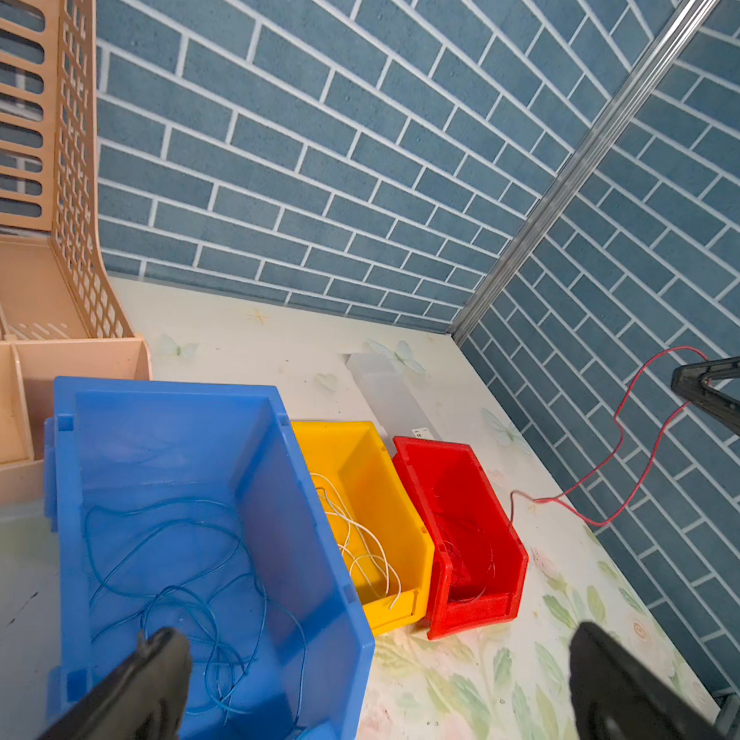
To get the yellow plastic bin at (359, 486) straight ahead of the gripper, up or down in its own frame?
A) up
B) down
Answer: B
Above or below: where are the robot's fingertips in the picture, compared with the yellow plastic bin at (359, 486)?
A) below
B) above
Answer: A
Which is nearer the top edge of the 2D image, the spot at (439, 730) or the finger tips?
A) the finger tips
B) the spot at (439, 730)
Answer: A
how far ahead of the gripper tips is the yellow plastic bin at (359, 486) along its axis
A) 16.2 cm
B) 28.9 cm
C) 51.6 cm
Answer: B
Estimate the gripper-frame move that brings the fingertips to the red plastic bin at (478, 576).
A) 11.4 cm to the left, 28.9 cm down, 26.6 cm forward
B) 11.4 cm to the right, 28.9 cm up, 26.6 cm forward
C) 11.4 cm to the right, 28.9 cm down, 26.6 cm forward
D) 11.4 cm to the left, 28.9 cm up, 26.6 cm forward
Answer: C
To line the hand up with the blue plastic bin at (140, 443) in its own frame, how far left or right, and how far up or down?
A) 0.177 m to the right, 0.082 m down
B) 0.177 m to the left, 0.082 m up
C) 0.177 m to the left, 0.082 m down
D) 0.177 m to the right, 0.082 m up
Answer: C
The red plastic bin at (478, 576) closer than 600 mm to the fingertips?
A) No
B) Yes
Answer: B
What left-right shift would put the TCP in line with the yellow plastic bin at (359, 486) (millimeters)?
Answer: 18 mm to the left
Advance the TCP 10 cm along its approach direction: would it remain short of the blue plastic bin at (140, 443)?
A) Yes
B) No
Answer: A
